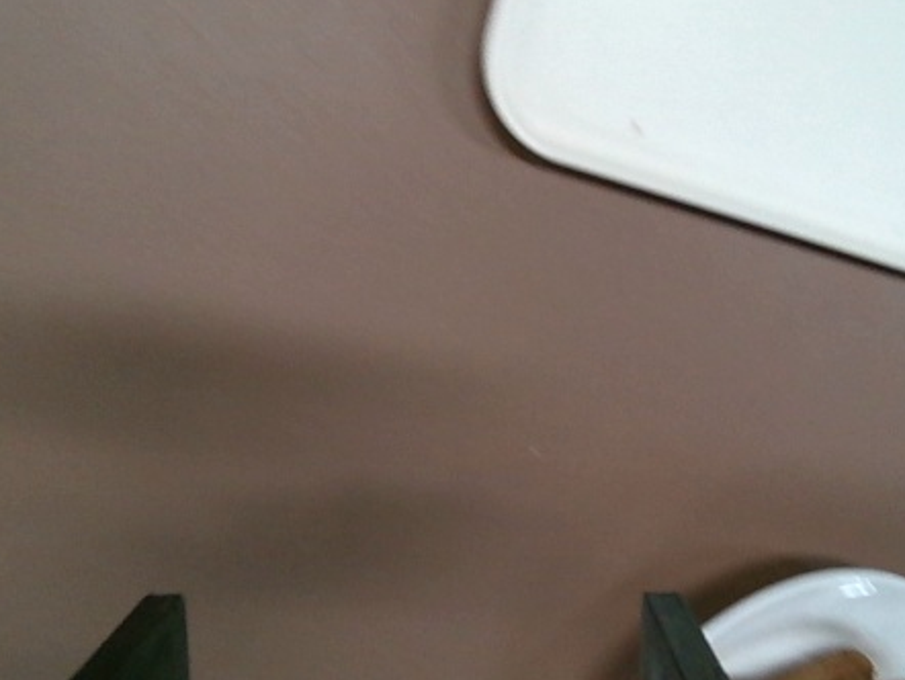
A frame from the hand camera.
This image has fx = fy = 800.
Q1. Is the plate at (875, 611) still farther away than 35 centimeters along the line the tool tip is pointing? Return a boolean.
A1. False

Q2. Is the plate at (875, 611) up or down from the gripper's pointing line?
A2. Down

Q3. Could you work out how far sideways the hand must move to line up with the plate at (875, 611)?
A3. Right: 18.9 centimeters

